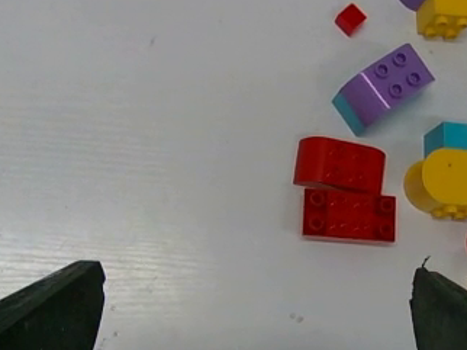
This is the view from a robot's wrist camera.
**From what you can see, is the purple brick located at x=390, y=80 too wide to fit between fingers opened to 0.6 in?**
yes

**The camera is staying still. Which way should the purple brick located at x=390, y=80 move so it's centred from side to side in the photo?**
left

